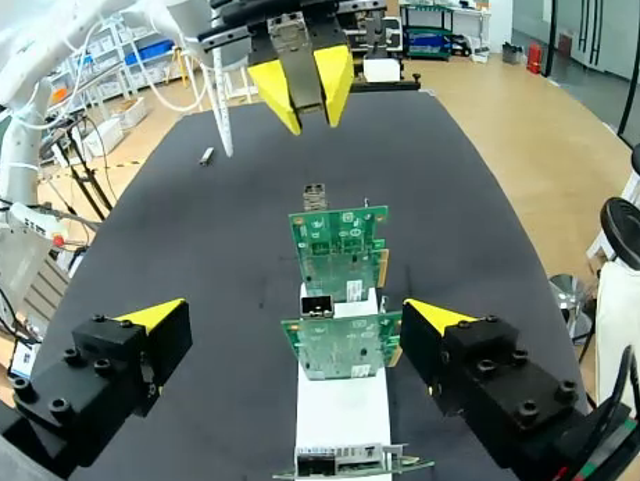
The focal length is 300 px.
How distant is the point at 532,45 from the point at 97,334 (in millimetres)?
4717

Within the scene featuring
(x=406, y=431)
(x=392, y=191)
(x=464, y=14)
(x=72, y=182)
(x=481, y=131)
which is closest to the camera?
(x=406, y=431)

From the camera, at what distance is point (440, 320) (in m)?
0.095

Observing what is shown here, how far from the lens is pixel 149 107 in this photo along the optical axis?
299.5cm

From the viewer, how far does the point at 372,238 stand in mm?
209

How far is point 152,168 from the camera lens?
53.2 cm

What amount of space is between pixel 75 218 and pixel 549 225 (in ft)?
6.709

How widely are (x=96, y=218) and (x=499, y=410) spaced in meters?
2.281

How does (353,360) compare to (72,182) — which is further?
(72,182)

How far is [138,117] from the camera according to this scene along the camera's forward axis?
2704mm

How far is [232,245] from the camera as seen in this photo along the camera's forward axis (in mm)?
376

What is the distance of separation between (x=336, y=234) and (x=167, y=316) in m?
0.134

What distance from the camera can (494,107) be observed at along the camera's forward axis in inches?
80.79

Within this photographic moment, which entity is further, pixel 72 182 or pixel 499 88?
pixel 499 88

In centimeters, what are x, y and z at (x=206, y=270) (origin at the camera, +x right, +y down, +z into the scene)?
(-14.3, 4.0, 35.1)

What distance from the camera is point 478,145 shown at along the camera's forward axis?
67.58 inches

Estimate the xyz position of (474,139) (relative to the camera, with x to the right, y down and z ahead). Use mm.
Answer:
(1092, -668, 1763)

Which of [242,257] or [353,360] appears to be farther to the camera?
[242,257]

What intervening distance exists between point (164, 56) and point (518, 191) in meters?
4.072

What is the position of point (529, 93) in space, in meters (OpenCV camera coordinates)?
(2.281, -1.454, 2.240)

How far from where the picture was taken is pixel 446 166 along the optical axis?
1.441 ft

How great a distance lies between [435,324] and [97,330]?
0.350ft

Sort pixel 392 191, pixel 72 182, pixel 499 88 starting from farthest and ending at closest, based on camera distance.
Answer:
pixel 499 88
pixel 72 182
pixel 392 191
